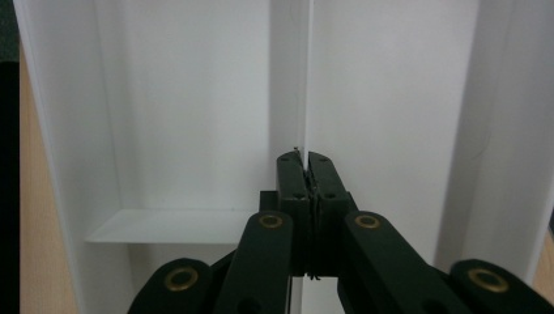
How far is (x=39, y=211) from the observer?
0.283 m

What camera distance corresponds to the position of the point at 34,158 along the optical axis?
0.967 ft

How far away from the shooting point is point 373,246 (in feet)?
0.221

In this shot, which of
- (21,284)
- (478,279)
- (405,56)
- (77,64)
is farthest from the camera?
(21,284)

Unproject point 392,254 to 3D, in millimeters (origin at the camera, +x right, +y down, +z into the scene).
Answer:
(27, 22, 65)

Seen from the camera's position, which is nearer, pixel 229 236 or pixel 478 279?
pixel 478 279

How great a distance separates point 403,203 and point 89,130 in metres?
0.199

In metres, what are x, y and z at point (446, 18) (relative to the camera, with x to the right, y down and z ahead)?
(0.101, -0.082, 0.168)

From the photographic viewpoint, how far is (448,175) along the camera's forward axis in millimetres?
184

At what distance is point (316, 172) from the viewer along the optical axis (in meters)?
0.106

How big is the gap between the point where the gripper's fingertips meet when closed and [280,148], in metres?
0.069

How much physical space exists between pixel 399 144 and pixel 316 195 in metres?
0.116

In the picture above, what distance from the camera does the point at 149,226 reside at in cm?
17.0

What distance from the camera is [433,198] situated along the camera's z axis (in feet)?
0.614

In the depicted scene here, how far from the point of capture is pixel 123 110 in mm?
178

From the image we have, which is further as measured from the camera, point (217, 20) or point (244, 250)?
point (217, 20)

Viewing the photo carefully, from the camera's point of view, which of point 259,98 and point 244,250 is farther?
point 259,98

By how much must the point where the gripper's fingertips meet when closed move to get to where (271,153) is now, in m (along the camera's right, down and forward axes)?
(-0.012, -0.008, 0.069)

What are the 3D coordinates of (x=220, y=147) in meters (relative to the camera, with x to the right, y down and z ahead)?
(-0.036, -0.006, 0.182)

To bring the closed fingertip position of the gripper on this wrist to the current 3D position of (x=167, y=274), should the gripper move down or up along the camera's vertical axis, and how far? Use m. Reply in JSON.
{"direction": "down", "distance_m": 0.019}

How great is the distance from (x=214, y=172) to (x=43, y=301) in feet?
0.760

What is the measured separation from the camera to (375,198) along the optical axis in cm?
18.7

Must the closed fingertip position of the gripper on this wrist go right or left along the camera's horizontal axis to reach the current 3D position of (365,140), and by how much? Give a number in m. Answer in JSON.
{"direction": "right", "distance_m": 0.047}

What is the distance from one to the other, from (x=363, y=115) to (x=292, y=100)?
0.151 ft

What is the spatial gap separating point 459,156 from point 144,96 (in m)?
0.204

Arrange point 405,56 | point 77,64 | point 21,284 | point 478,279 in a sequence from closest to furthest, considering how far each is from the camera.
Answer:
point 478,279 → point 77,64 → point 405,56 → point 21,284

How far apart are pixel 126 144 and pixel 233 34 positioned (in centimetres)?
9.7
